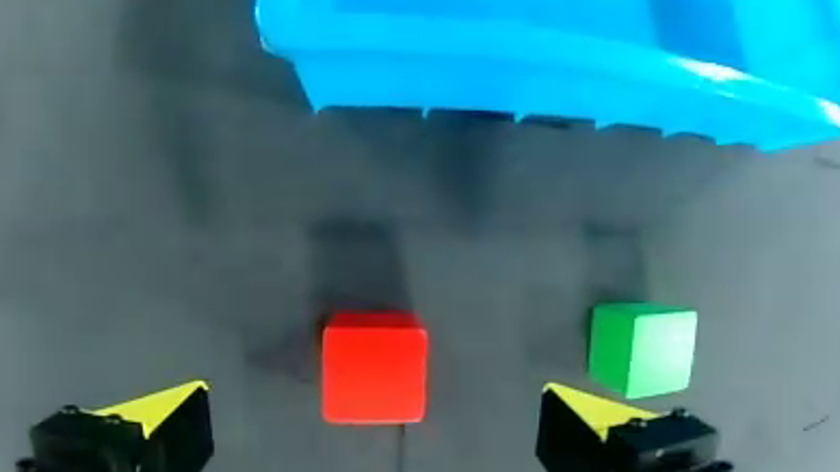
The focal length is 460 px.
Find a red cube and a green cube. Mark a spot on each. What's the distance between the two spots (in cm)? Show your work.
Red cube: at (375, 349), depth ≈ 12.5 cm
Green cube: at (639, 343), depth ≈ 12.7 cm
Gap across the image ≈ 8.7 cm
Depth gap = 12.7 − 12.5 = 0.2 cm
Total distance = √(gap across the image² + depth gap²) = √(8.7² + 0.2²) = 8.7 cm
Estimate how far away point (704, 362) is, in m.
0.157
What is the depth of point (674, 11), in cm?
16.0
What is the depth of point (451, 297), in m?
0.154
